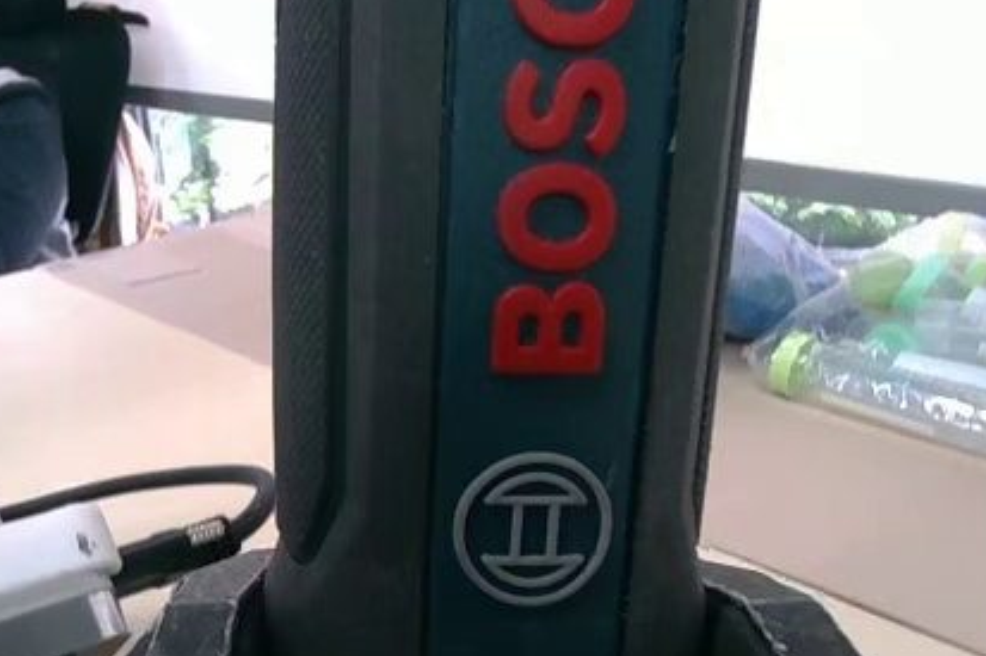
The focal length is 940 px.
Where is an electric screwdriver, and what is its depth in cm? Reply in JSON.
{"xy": [512, 87], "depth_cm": 6.0}
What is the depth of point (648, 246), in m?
0.064
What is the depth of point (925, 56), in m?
0.751
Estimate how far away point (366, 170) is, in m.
0.063
